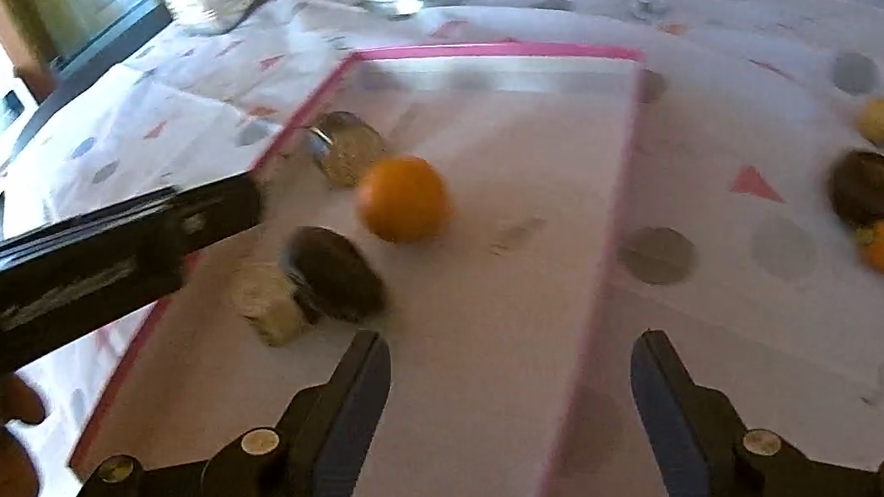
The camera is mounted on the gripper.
To slide the dark round fruit located at (865, 180) away from the orange located at (401, 192), which way should I push it, left or right, from the camera's view?
=> right
Compared with the dark round fruit located at (865, 180), which side edge of the frame is the orange located at (401, 192) closer to, left or right?
=> left
